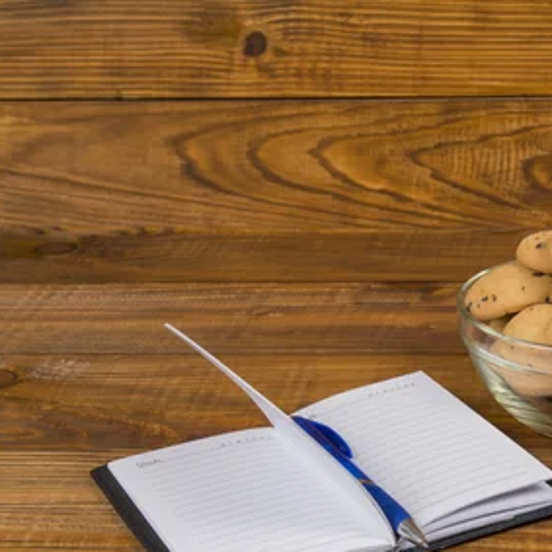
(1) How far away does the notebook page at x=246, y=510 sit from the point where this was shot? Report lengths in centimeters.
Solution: Approx. 100.6 cm.
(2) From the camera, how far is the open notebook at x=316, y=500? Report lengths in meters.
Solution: Approx. 1.016 m.
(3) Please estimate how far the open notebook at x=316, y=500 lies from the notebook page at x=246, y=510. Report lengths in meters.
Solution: Approx. 0.035 m.
